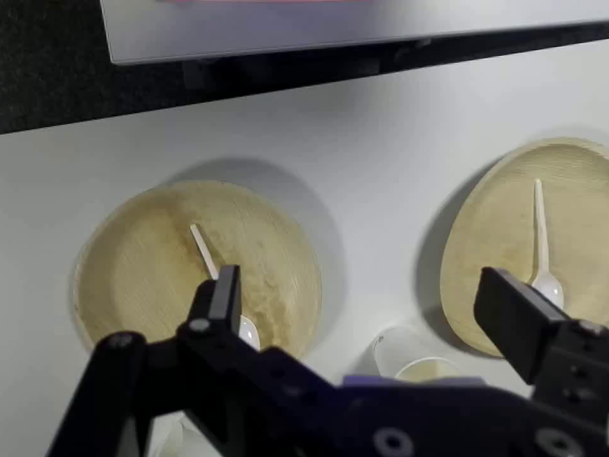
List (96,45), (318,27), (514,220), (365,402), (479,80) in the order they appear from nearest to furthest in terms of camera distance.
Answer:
(365,402) → (318,27) → (479,80) → (514,220) → (96,45)

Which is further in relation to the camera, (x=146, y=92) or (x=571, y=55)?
(x=146, y=92)

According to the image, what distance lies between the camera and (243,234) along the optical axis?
17.65 inches

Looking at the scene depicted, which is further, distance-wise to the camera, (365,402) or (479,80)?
(479,80)

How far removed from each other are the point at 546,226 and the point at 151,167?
43.0 centimetres

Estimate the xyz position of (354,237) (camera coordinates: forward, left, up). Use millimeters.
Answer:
(474, -53, -9)

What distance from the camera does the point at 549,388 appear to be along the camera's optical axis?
9.1 centimetres

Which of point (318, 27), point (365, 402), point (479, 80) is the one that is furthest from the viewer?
point (479, 80)

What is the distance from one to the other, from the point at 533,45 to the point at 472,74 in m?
0.08

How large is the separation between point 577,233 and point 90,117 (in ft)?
3.62

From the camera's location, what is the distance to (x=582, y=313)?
532 millimetres

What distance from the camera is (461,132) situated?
464 millimetres

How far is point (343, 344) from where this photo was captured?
50.5 centimetres

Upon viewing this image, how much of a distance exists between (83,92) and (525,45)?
1038 millimetres

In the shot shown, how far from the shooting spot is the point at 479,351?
1.756ft

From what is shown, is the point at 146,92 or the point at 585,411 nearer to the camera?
the point at 585,411

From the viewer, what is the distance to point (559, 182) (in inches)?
19.29

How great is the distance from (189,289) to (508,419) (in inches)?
16.14

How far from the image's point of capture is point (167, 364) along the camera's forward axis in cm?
10.8

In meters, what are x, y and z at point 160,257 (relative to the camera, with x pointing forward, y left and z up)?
(0.440, 0.149, -0.030)

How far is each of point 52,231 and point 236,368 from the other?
1.338 ft

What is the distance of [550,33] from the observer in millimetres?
470

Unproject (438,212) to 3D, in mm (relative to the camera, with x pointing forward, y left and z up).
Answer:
(482, -143, 17)
